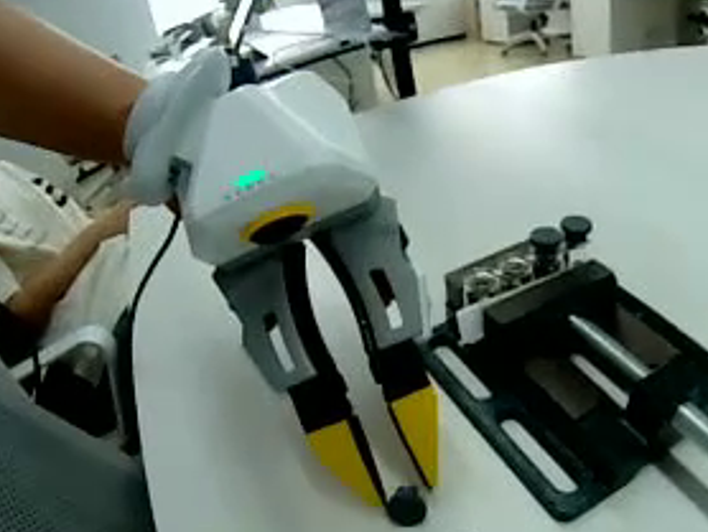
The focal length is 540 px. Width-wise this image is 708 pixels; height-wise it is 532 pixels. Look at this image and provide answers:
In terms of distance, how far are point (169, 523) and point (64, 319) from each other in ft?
2.574

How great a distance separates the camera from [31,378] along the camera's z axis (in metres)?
0.869

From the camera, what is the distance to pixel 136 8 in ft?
12.223

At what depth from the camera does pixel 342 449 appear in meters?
0.233

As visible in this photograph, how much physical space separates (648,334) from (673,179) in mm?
267

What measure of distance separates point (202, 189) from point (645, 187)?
0.417 m

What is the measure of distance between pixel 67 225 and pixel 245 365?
2.863ft

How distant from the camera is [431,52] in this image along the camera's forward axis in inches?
176.75

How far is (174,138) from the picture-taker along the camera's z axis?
0.612ft

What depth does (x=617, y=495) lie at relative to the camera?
0.214 meters

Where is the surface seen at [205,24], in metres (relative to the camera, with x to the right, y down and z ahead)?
(-1.028, -1.610, 3.224)

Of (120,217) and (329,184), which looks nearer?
(329,184)

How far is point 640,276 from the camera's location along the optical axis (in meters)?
0.342

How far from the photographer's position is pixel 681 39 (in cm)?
333.2

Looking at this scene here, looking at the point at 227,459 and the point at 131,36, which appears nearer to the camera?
the point at 227,459

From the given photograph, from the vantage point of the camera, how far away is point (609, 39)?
3206mm

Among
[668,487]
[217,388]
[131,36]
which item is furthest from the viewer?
[131,36]

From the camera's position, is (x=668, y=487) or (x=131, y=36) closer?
(x=668, y=487)

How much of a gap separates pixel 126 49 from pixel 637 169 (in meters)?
4.321

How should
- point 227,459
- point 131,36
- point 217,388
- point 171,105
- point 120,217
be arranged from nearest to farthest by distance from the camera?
point 171,105 < point 227,459 < point 217,388 < point 120,217 < point 131,36

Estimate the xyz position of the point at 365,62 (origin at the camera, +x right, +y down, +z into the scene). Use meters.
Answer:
(0.008, -0.464, 1.169)

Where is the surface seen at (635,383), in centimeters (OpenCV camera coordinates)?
(12.8, 5.1, 21.8)

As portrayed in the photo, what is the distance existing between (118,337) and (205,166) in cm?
80.7
